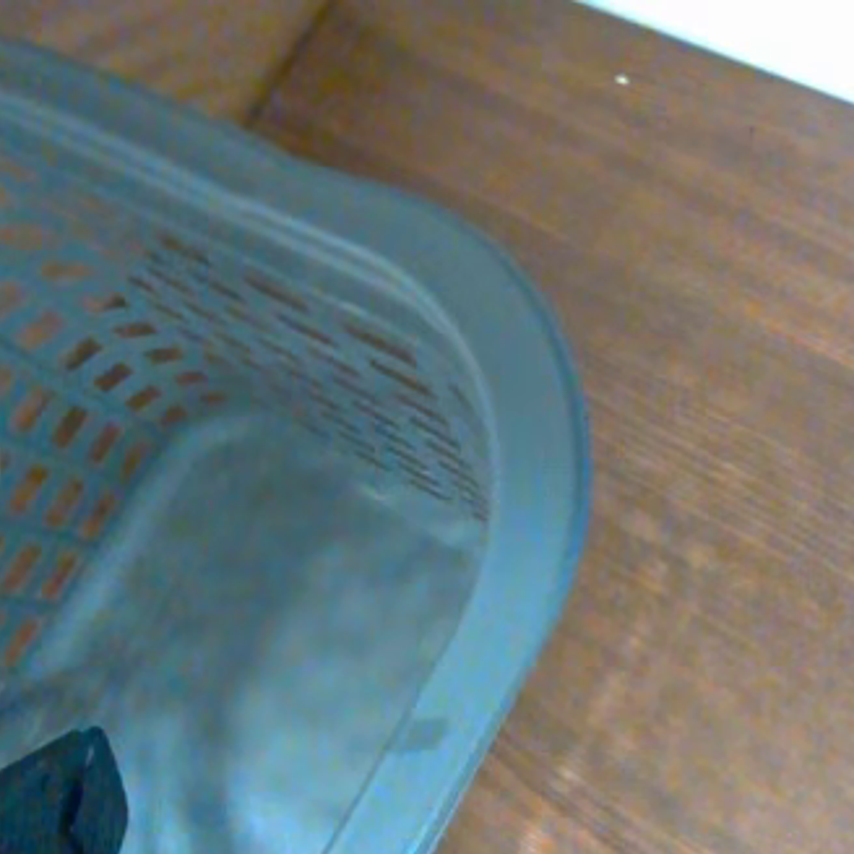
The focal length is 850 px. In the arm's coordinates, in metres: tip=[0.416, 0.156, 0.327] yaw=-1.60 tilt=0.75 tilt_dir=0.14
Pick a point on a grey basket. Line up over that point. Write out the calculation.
Grey basket: at (40, 282)
Spot straight below the gripper: (649, 731)
Gap right in the image ≈ -0.242 m
Gap up in the image ≈ 0.177 m
Image right, in the arm's axes = (cos(yaw), sin(yaw)) = (cos(-1.60), sin(-1.60)) = (-0.029, -1.000)
Image up, in the arm's axes = (-sin(yaw), cos(yaw)) = (1.000, -0.029)
Move = gap right × image right + gap up × image up = -0.242 × (-0.029, -1.000) + 0.177 × (1.000, -0.029) = (0.184, 0.237) m
Target = tip + move = (0.416, 0.156) + (0.184, 0.237) = (0.600, 0.393) m
Distance to move = √(0.184² + 0.237²) = 0.300 m
Lined up before the move (within 0.02 m)? 0.300 ≥ 0.02, so no
